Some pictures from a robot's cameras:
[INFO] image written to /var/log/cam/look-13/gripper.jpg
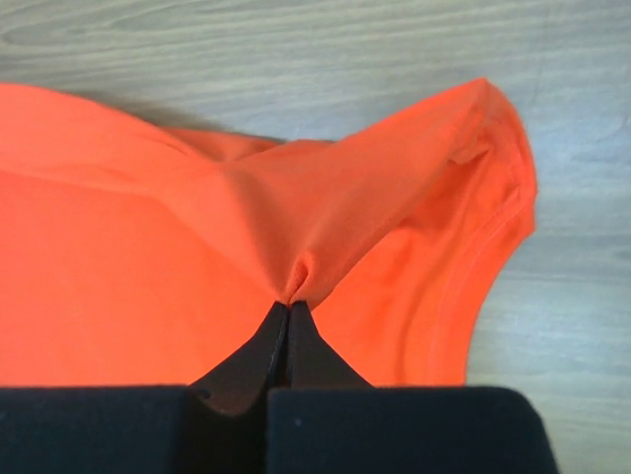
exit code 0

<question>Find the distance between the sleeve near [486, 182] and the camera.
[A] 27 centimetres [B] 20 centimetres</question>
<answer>[A]</answer>
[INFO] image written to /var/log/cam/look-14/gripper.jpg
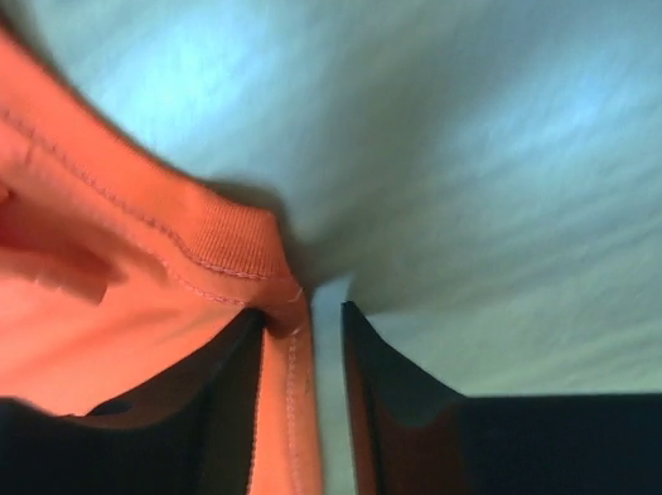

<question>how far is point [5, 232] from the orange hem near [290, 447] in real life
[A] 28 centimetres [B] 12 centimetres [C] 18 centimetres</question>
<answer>[B]</answer>
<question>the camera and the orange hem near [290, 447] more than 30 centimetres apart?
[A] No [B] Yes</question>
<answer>[A]</answer>
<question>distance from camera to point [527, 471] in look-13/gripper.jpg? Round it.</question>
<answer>3 centimetres</answer>
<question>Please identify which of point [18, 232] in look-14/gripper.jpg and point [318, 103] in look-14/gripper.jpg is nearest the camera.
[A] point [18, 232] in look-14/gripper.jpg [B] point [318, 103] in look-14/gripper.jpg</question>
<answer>[B]</answer>
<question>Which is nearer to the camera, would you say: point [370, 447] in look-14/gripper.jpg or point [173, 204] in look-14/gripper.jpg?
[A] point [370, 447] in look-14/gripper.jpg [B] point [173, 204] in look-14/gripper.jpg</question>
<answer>[A]</answer>
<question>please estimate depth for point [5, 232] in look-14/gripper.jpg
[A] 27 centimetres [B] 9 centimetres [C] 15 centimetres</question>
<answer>[C]</answer>
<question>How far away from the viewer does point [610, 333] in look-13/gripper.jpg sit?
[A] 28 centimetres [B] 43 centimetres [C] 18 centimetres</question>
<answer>[A]</answer>
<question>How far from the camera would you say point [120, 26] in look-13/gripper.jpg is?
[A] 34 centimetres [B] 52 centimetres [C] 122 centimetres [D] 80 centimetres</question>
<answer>[A]</answer>
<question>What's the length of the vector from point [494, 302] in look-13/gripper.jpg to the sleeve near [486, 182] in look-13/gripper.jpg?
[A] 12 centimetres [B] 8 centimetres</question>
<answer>[B]</answer>
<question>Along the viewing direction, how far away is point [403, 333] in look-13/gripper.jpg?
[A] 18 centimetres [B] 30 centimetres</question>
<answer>[B]</answer>
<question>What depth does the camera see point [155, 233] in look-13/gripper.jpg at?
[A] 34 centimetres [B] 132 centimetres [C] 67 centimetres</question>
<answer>[A]</answer>
